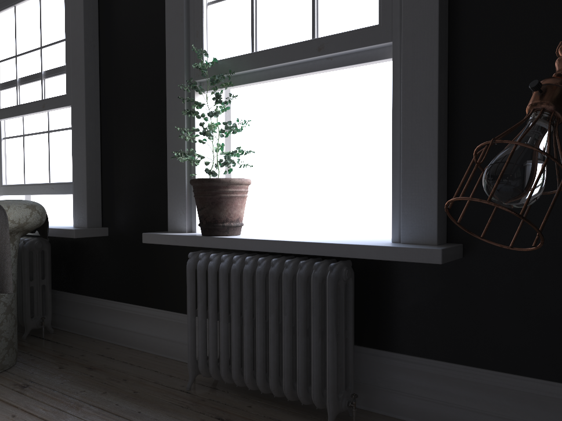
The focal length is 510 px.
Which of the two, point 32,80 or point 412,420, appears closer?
point 412,420

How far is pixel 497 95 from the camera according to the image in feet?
7.75

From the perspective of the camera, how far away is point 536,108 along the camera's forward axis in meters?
0.98

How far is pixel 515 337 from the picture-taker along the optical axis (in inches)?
91.8

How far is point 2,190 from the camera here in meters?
4.97

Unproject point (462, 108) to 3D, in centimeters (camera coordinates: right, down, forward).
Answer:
(86, -48, 246)

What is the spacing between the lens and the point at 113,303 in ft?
13.3

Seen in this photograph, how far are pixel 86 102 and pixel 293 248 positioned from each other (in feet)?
7.60

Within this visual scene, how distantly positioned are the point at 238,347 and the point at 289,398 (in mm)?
398

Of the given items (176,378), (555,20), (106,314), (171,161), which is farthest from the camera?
(106,314)

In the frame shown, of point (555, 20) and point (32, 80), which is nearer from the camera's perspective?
point (555, 20)

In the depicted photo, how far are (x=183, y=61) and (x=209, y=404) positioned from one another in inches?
83.5

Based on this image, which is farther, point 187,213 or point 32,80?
point 32,80

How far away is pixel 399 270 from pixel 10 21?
14.0ft

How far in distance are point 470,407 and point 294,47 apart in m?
2.07

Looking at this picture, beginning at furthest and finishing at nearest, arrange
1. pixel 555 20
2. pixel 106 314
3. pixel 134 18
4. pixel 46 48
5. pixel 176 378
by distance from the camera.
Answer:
pixel 46 48 > pixel 106 314 > pixel 134 18 > pixel 176 378 > pixel 555 20

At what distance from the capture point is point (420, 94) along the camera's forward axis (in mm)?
2429

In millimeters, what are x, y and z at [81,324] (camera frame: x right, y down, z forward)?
(-1668, 951, 4268)

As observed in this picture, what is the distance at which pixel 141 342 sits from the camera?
3.81 metres

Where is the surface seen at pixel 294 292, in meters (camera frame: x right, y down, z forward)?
(0.07, 0.43, 2.68)

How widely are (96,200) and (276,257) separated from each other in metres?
1.95

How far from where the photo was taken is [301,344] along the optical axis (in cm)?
256

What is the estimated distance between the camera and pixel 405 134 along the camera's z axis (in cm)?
248
